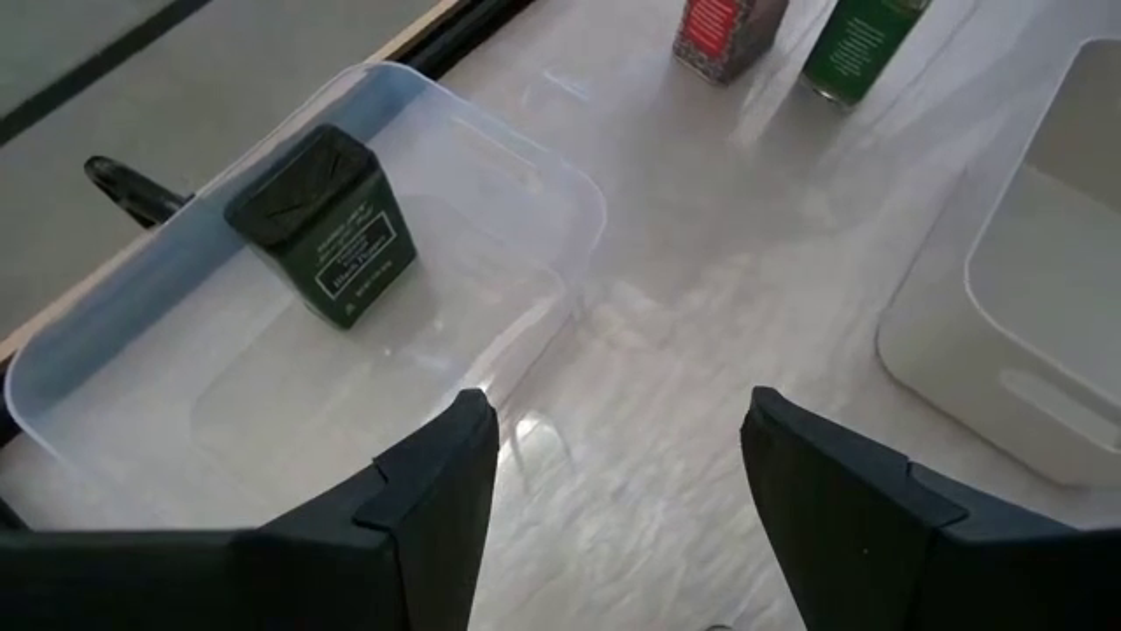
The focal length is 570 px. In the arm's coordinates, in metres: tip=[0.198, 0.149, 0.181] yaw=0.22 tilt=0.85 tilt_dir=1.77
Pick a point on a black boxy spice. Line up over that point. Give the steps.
Black boxy spice: at (324, 225)
Spot straight below the gripper: (582, 544)
Error right in the picture ≈ -0.105 m
Error up in the picture ≈ 0.107 m
Picture right, in the arm's axes = (cos(yaw), sin(yaw)) = (cos(0.22), sin(0.22)) = (0.976, 0.218)
Picture up, in the arm's axes = (-sin(yaw), cos(yaw)) = (-0.218, 0.976)
Move = error right * picture right + error up * picture up = -0.105 * (0.976, 0.218) + 0.107 * (-0.218, 0.976) = (-0.126, 0.082) m
New position = tip + move = (0.198, 0.149) + (-0.126, 0.082) = (0.072, 0.231) m
Distance to move = sqrt((-0.126)^2 + 0.082^2) = 0.150 m
Already lined up (within 0.02 m)? 0.150 >= 0.02, so no
